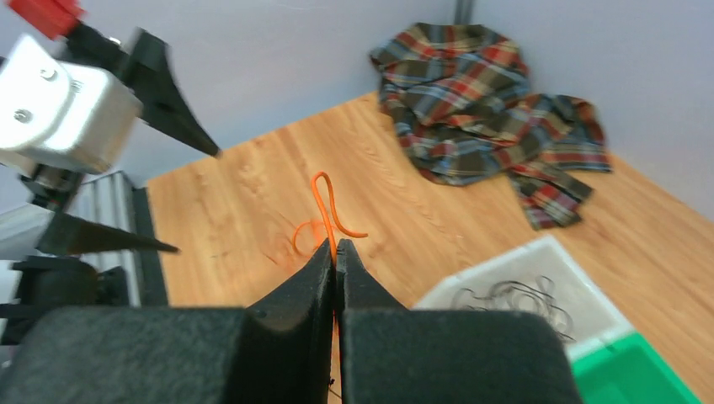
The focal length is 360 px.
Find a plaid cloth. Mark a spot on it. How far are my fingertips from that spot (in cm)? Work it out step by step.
Where the fingertips would meet: pixel (339, 247), depth ≈ 14.9 cm
Plaid cloth: pixel (479, 128), depth ≈ 59.4 cm
Ahead = object depth − fingertip depth = 59.4 − 14.9 = 44.5 cm
Right of the fingertips ≈ 21.3 cm
Down from the fingertips ≈ -13.7 cm
Total distance = √(ahead² + right² + down²) = √(44.5² + 21.3² + (-13.7)²) = 51.2 cm
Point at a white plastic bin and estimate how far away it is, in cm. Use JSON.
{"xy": [531, 279], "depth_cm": 45.0}
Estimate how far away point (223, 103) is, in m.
0.65
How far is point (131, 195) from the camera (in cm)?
63.4
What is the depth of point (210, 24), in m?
0.55
